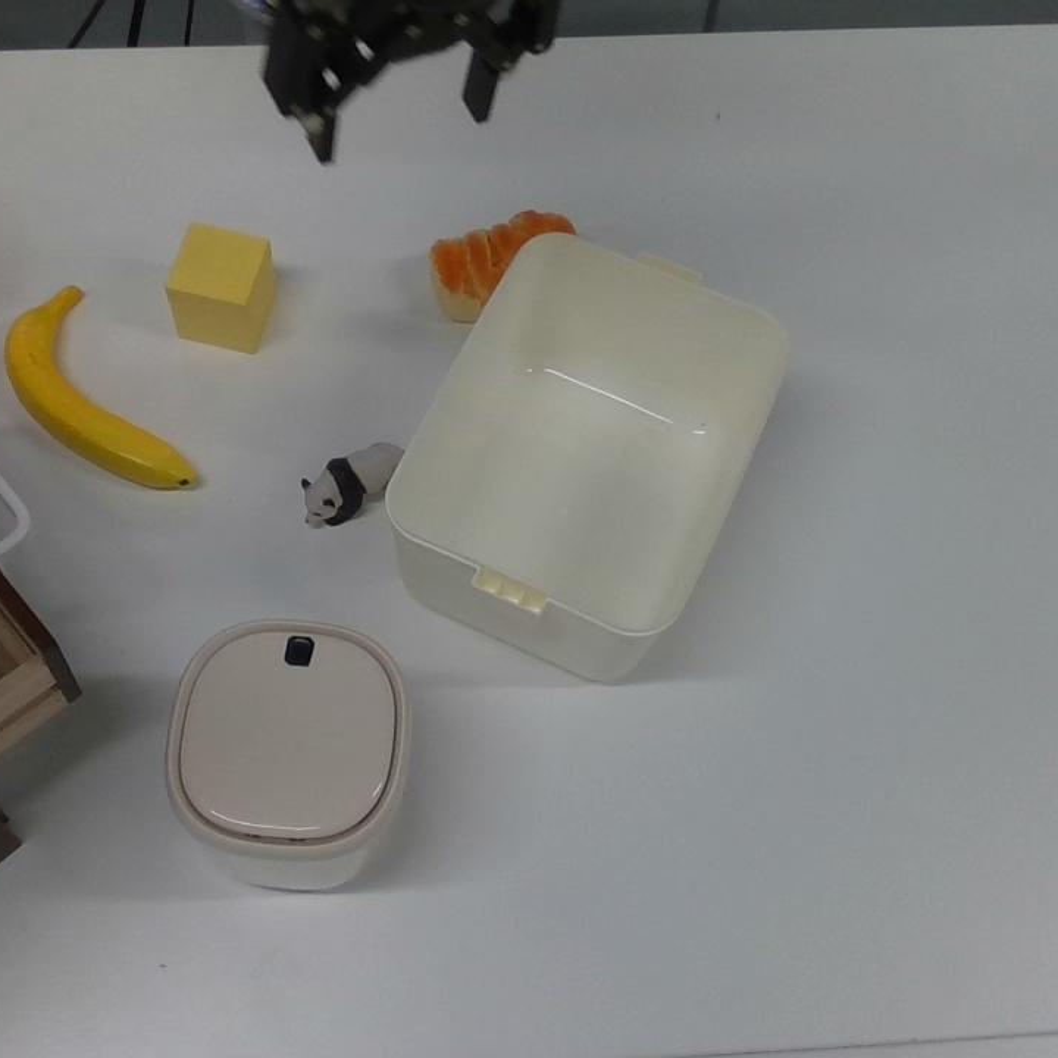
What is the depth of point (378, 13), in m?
0.607
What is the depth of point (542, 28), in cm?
66.5
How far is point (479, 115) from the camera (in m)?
0.710
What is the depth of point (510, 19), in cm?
67.7
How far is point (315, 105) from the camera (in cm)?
64.5
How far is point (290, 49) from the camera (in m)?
0.607
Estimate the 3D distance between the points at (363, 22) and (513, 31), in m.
0.102
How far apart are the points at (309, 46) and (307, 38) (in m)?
0.006
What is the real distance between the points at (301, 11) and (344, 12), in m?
0.024
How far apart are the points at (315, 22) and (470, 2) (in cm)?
7.1
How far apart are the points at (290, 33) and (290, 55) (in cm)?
1.0
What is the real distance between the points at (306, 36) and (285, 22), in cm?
1.5
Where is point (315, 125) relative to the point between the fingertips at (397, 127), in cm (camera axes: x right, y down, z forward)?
-4.1, 1.2, -4.0
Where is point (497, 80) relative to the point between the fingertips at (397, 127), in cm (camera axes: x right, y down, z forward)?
5.3, -1.9, -1.7
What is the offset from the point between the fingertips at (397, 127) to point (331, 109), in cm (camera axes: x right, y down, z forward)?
-3.2, 0.8, -5.5
